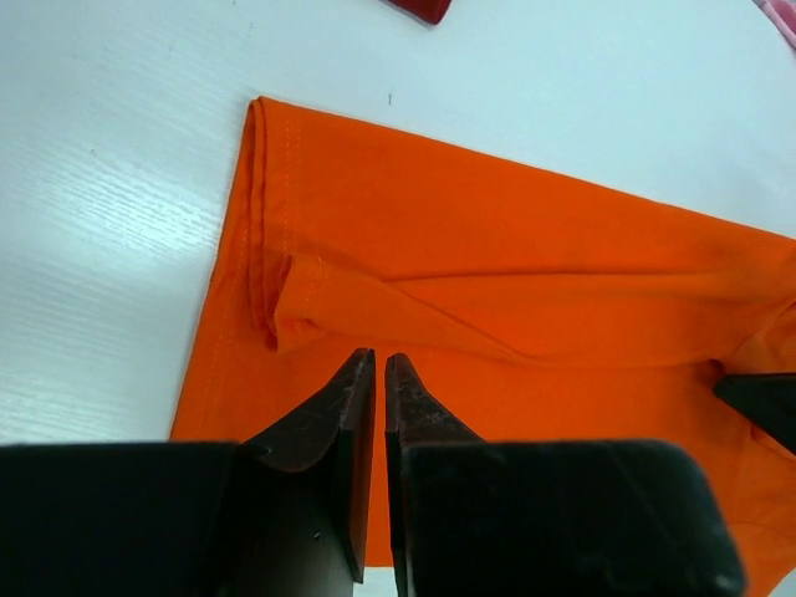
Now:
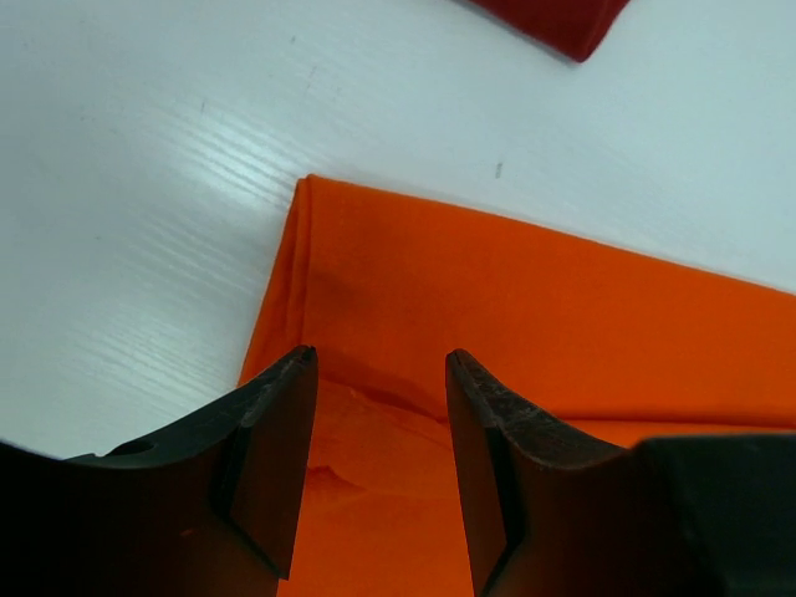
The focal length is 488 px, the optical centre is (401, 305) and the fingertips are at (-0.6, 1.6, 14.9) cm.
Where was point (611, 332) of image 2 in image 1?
[481, 211]
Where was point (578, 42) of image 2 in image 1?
[432, 11]
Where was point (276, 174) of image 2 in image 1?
[232, 97]
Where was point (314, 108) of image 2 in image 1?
[255, 50]
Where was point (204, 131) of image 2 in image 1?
[173, 64]
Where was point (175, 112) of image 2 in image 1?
[149, 50]
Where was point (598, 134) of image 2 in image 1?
[452, 75]
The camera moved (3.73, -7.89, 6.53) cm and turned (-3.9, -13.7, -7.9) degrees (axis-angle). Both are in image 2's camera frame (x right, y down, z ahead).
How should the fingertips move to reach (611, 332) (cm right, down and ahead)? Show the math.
Match in image 1: (481, 211)
Lens distortion: small
Without the rotation = (481, 211) rotated by (3.9, 13.7, 7.9) degrees = (626, 189)
Parallax in y = 189 − 332 = -143 px
Pixels from centre = 189 − 305 = -116 px
Depth = (focal length × move down − pixels from centre × move ahead) ÷ parallax = (488 × (-7.89) − (-116) × 6.53) ÷ (-143) = (-3850.32 − (-757.48)) ÷ (-143) = -3092.84 ÷ (-143) = 21.6 cm
Right of the camera = (x − centre x) × depth ÷ focal length = (611 − 401) × 21.6 ÷ 488 = 9.3 cm
Down from the camera = (y − centre y) × depth ÷ focal length = (332 − 305) × 21.6 ÷ 488 = 1.2 cm
Offset = (right, down, depth) − fingertips = (9.3, 1.2, 21.6) − (-0.6, 1.6, 14.9) = (9.9, -0.4, 6.7) cm
Between the fingers? no
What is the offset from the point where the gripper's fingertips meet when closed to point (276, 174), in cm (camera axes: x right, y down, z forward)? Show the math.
Match in image 1: (232, 97)
Lens distortion: small
Without the rotation = (232, 97) rotated by (3.9, 13.7, 7.9) degrees = (383, 54)
Parallax in y = 54 − 174 = -120 px
Pixels from centre = 54 − 305 = -251 px
Depth = (focal length × move down − pixels from centre × move ahead) ÷ parallax = (488 × (-7.89) − (-251) × 6.53) ÷ (-120) = (-3850.32 − (-1639.03)) ÷ (-120) = -2211.29 ÷ (-120) = 18.4 cm
Right of the camera = (x − centre x) × depth ÷ focal length = (276 − 401) × 18.4 ÷ 488 = -4.7 cm
Down from the camera = (y − centre y) × depth ÷ focal length = (174 − 305) × 18.4 ÷ 488 = -4.9 cm
Offset = (right, down, depth) − fingertips = (-4.7, -4.9, 18.4) − (-0.6, 1.6, 14.9) = (-4.1, -6.5, 3.5) cm
Between the fingers? no
